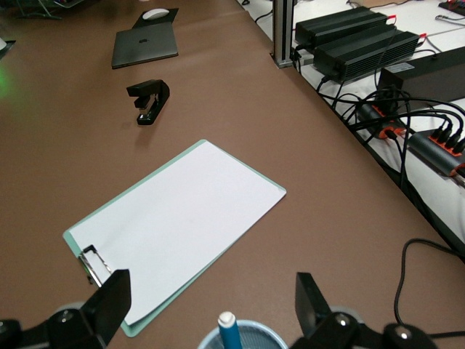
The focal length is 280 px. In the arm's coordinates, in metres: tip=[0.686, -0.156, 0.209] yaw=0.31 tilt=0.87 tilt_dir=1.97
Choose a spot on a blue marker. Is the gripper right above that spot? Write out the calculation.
Blue marker: at (227, 334)
Going straight down, the gripper lands at: (230, 318)
Gap right in the picture ≈ -0.004 m
Gap up in the picture ≈ -0.009 m
Picture right, in the arm's axes = (cos(yaw), sin(yaw)) = (cos(0.31), sin(0.31)) = (0.952, 0.305)
Picture up, in the arm's axes = (-sin(yaw), cos(yaw)) = (-0.305, 0.952)
Move = gap right × picture right + gap up × picture up = -0.004 × (0.952, 0.305) + (-0.009) × (-0.305, 0.952) = (-0.001, -0.010) m
Target = tip + move = (0.686, -0.156) + (-0.001, -0.010) = (0.685, -0.166) m
Length of the move = √((-0.001)² + (-0.010)²) = 0.010 m
Lined up (within 0.02 m)? 0.010 < 0.02, so yes
